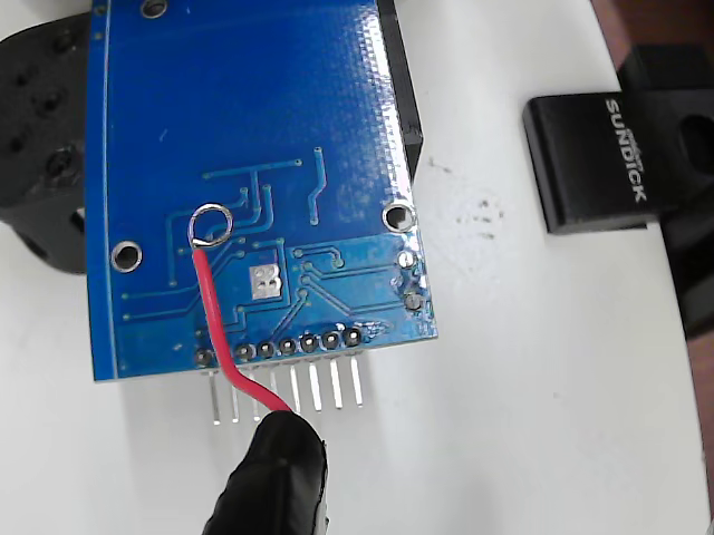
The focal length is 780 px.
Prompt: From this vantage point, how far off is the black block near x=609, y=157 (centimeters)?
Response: 27.4 cm

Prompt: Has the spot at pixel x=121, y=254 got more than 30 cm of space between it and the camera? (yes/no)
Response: no

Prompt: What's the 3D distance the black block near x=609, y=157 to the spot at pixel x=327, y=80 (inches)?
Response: 4.8 in

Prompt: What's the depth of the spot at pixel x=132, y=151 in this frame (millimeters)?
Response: 199 mm

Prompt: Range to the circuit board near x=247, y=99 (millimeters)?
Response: 205 mm

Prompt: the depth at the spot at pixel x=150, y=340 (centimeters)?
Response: 18.3 cm

